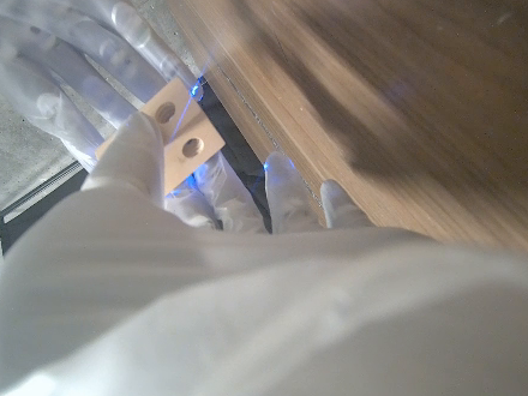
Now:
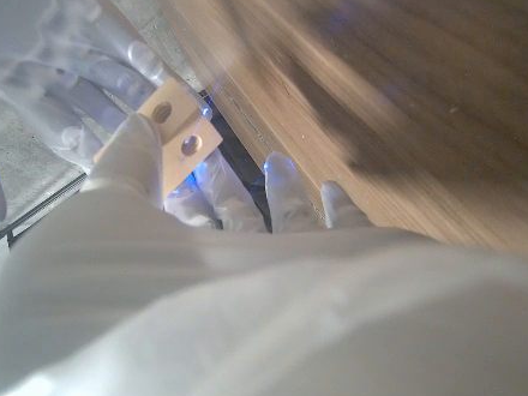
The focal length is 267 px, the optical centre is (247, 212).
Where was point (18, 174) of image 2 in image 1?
[9, 158]
